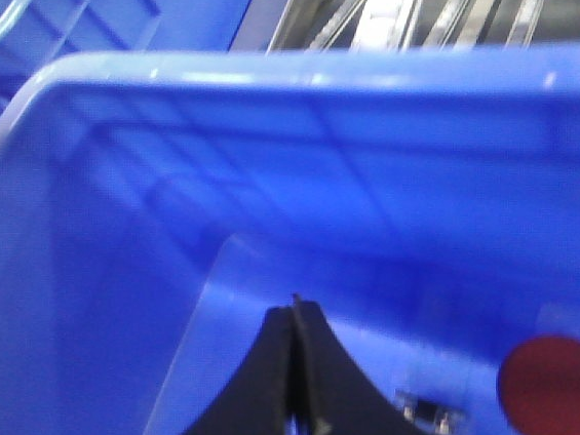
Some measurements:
From the viewpoint of this photo, the spot at pixel (15, 31) is 26.4cm away.
The distance from the camera to the spot at pixel (163, 164) comes out to 26.4cm.
The picture puts the spot at pixel (292, 103) at a depth of 16.6cm.
Of the spot at pixel (431, 343) and the spot at pixel (275, 346), the lower depth value goes to the spot at pixel (275, 346).
The spot at pixel (407, 109) sits 14.8cm from the camera.
